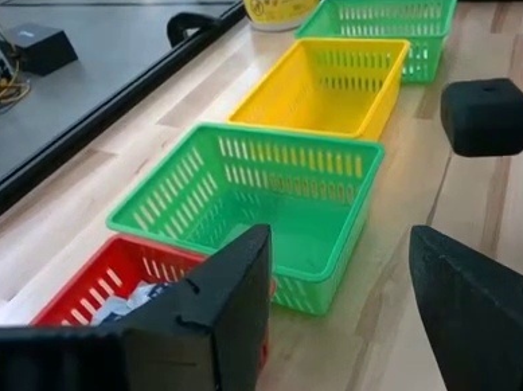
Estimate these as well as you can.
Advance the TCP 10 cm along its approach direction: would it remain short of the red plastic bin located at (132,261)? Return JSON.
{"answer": true}

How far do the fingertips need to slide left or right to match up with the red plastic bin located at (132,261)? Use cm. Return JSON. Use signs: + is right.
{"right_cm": -11.3}

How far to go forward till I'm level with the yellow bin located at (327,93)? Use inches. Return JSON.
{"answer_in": 13.7}

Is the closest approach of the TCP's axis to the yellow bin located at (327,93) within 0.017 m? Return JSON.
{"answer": false}

